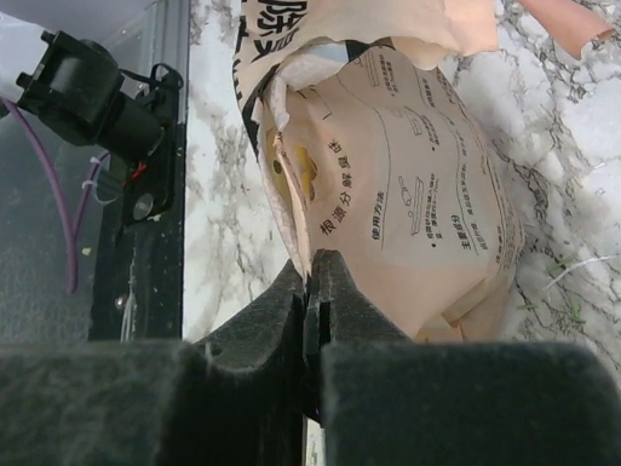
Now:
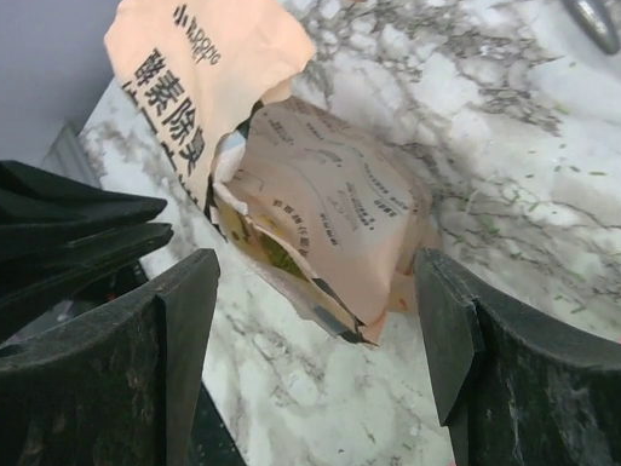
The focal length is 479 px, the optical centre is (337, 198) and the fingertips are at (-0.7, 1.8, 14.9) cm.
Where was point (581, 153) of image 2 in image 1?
out of view
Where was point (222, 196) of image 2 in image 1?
[273, 95]
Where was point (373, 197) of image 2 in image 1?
[453, 210]
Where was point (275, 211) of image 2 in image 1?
[327, 154]
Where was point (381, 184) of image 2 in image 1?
[470, 200]
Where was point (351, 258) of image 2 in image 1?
[388, 266]
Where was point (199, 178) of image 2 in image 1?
[258, 67]
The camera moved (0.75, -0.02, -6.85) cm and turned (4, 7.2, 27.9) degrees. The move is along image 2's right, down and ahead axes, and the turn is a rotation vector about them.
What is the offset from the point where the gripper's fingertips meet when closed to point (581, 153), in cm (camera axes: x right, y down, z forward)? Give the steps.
Same point in image 1: out of view, so can't triangulate
Estimated depth ≈ 31.4 cm
Right of the camera ≈ 16.2 cm
Down from the camera ≈ -3.0 cm
Offset = (right, down, depth) - fingertips = (16.2, -3.0, 31.4) - (-0.7, 1.8, 14.9) = (16.9, -4.8, 16.5) cm
Between the fingers? no
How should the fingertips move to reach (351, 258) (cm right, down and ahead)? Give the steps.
Same point in image 1: (388, 266)
Lens distortion: small
With the camera's turn undone = (388, 266) rotated by (-4, -7.2, -27.9) degrees = (364, 281)
Shift in y = 281 - 258 = 23 px
Pixels from centre = 281 - 198 = 83 px
Depth = (focal length * move down - pixels from centre * move ahead) / shift = (479 * (-0.02) - 83 * (-6.85)) / 23 = (-9.58 - (-568.55)) / 23 = 558.97 / 23 = 24.3 cm
Right of the camera = (x - centre x) * depth / focal length = (351 - 337) * 24.3 / 479 = 0.7 cm
Down from the camera = (y - centre y) * depth / focal length = (258 - 198) * 24.3 / 479 = 3.0 cm
Offset = (right, down, depth) - fingertips = (0.7, 3.0, 24.3) - (-0.7, 1.8, 14.9) = (1.4, 1.2, 9.4) cm
Between the fingers? no
